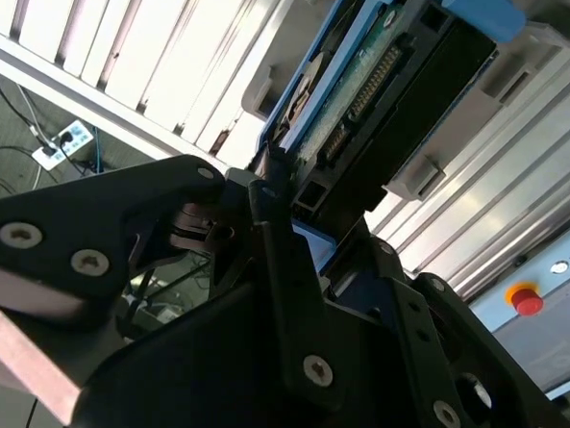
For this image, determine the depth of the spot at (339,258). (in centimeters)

Maybe 13.5 centimeters.

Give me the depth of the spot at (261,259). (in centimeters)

8.8 centimeters.

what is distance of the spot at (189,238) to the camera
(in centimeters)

It's about 10.8 centimeters away.

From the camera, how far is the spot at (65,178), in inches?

I'd estimate 51.7 inches.

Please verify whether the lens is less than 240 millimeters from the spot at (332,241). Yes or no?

yes

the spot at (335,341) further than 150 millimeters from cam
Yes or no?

no

